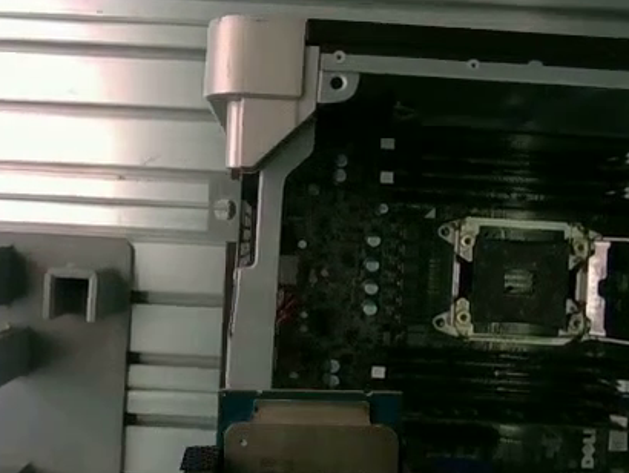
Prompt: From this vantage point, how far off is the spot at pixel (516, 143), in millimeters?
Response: Approximately 381 millimeters

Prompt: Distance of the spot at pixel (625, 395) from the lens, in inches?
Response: Approximately 14.7 inches

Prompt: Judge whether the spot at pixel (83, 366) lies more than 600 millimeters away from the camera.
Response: No

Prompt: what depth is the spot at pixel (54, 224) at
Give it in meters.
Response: Approximately 0.385 meters

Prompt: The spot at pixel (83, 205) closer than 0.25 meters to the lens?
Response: No

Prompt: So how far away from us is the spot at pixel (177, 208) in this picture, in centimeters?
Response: Approximately 39.1 centimeters

